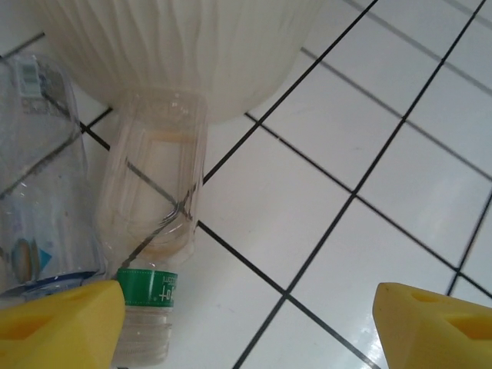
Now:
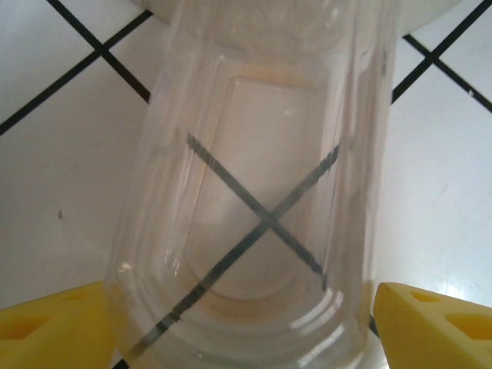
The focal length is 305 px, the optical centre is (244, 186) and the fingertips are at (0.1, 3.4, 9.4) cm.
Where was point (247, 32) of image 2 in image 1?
[152, 120]
